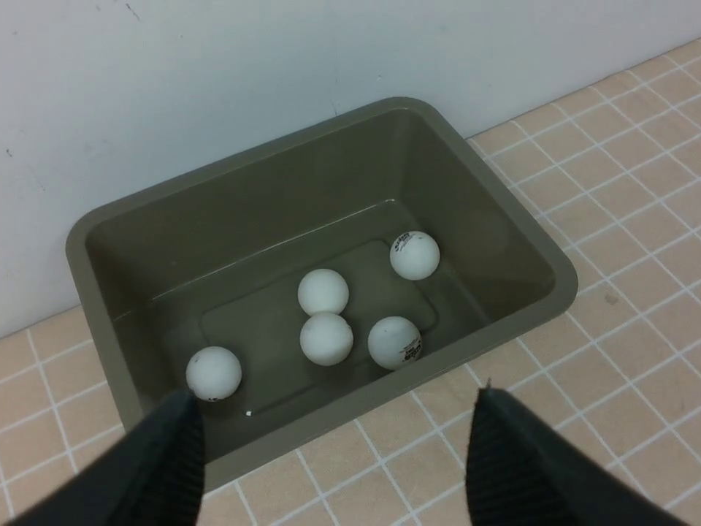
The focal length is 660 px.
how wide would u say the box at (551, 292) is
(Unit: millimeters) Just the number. 308
